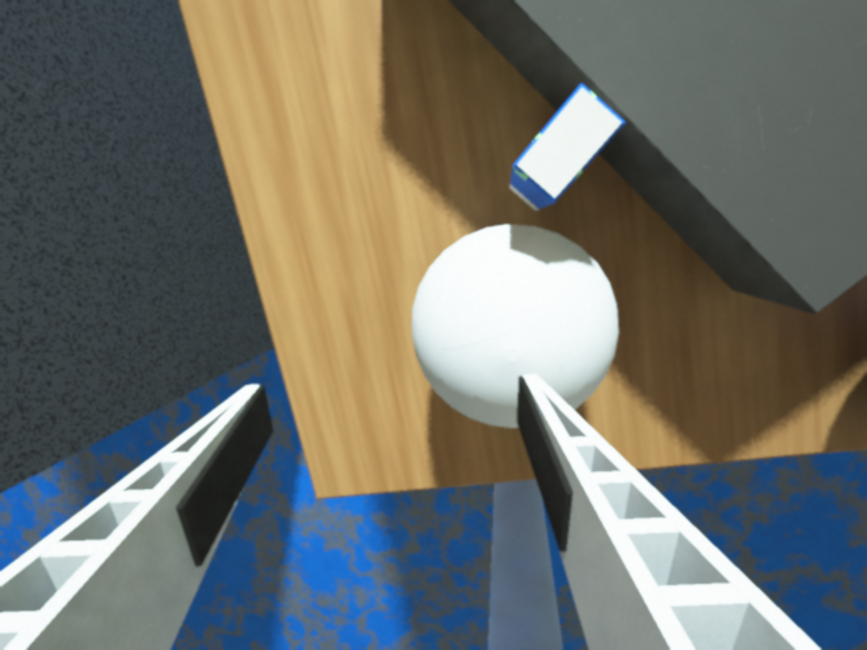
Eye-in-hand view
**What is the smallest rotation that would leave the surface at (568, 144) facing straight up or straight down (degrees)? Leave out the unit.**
0

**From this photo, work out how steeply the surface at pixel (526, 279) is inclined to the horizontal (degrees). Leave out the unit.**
36

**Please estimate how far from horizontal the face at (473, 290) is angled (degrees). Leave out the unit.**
37

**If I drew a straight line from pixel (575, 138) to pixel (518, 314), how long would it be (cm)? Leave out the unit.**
4.4

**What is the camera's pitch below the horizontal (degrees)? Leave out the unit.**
74

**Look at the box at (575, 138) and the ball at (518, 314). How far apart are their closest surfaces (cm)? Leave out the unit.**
0.6

